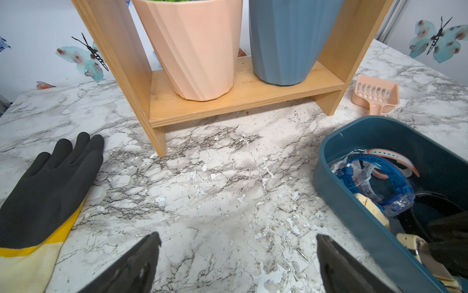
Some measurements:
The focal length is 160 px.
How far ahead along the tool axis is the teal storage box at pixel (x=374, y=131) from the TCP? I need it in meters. Approx. 0.17 m.
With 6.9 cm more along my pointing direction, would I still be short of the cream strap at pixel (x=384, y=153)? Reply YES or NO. YES.
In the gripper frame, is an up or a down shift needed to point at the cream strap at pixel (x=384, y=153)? Down.
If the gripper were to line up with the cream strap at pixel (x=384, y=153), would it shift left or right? Right.
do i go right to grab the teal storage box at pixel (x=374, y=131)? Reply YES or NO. YES.
